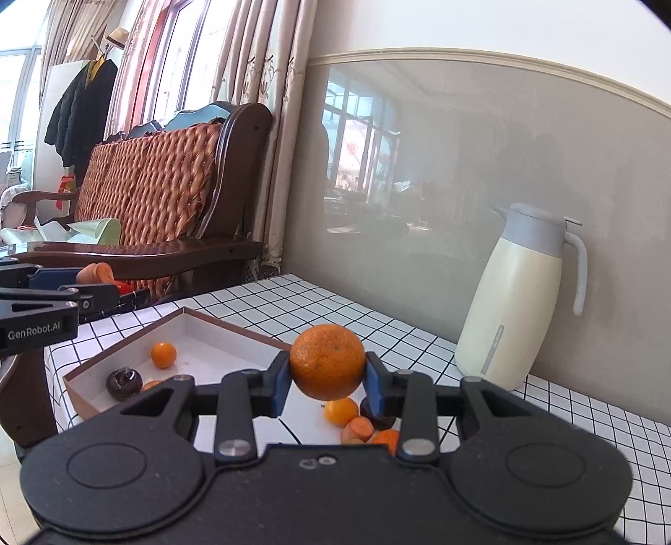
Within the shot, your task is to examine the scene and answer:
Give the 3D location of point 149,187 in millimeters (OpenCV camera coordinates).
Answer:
(-544, -300, 814)

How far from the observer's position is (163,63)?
1.419 meters

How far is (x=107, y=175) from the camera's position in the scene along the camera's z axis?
45.11 inches

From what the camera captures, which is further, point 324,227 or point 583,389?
point 324,227

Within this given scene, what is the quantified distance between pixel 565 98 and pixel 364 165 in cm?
44.8

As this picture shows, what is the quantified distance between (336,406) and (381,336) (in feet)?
0.803

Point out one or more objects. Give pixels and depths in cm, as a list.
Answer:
- box (126, 356): 30.9 cm

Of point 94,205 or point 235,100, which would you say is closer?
point 235,100

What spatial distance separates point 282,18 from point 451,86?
1.599 ft

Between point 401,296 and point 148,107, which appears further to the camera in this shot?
point 148,107

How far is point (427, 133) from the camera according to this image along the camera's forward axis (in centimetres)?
53.9

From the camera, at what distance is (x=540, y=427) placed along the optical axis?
5.5cm

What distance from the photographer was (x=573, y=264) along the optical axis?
0.417m

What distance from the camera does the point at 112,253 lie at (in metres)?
0.456

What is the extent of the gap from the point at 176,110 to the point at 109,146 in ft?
1.346

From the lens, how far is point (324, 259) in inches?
29.12

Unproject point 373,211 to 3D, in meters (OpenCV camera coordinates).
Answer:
(0.096, -0.157, 0.644)

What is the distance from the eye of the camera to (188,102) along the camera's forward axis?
1.231m
